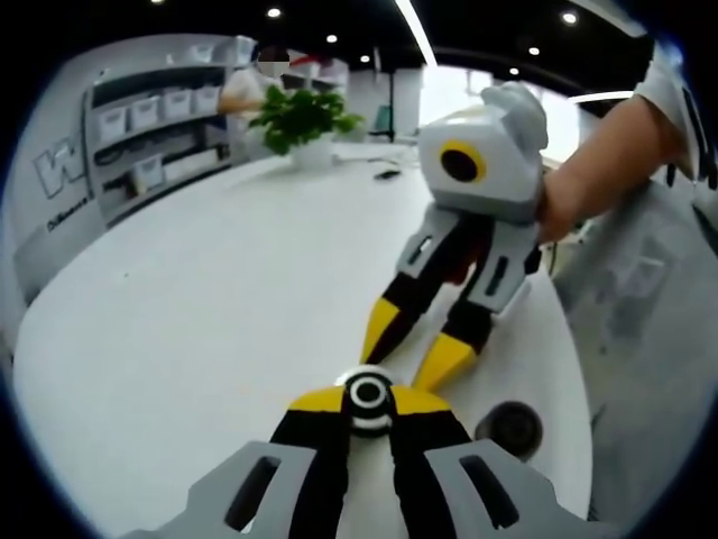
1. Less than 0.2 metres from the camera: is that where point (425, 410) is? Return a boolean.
true
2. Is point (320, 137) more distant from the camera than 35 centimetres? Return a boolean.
true
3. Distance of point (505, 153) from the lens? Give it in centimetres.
9.6 centimetres
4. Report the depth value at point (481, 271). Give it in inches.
5.0 inches
